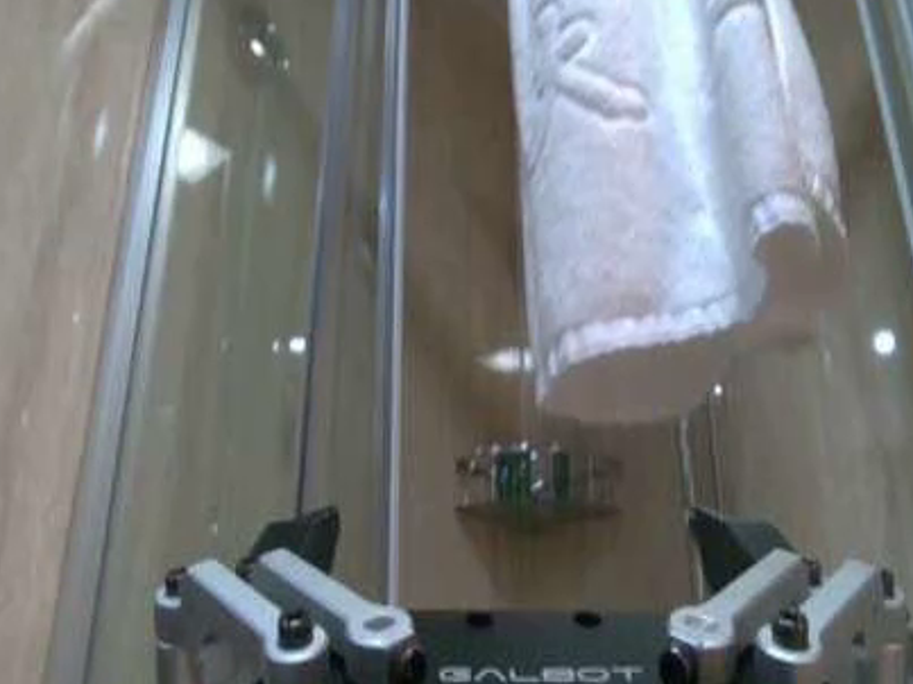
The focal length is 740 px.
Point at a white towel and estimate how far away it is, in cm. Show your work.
Location: (680, 173)
Edges: (516, 79), (812, 62)
Apparent size = sqrt((812 - 516)**2 + (79 - 62)**2) = 296 px
Actual size ~ 20.1 cm
Depth = focal length * actual size / apparent size = 740 * 20.1 / 296 = 50.3 cm
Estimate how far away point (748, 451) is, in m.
1.197
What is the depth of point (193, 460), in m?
0.780
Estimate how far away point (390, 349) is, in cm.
60.7
